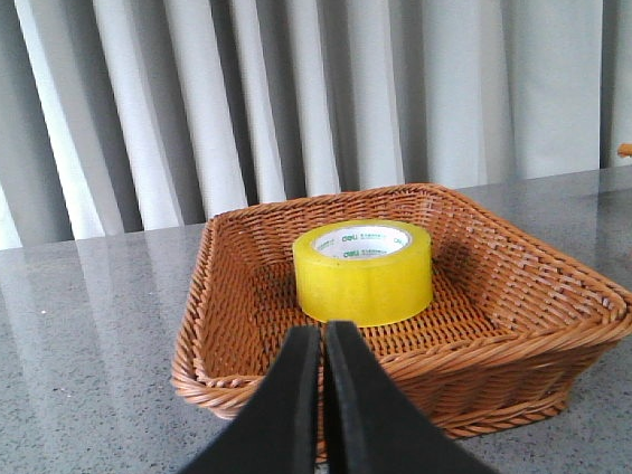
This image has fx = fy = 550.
Compare the depth of the surface at (439, 435) and the surface at (303, 45); which is closer to the camera?
=> The surface at (439, 435).
Compare the depth of the surface at (40, 100) and the surface at (545, 382); which is closer to the camera?
=> The surface at (545, 382).
Compare the depth of the surface at (64, 395) and the surface at (402, 22); which is closer to the camera?
=> The surface at (64, 395).
What's the as-the-crow-flies distance from the surface at (40, 100) to the surface at (545, 382)? Roughly is fine.
=> 67cm.
What depth would a depth sensor at the camera report for the surface at (88, 70)? Roughly is fine.
=> 71cm.
How long would a straight line from the surface at (402, 22) to the surface at (64, 395) be? Roughly is fine.
=> 60cm.
I'd like to know the distance between the surface at (88, 70) and the surface at (439, 435). Roughly is fine.
=> 75cm.
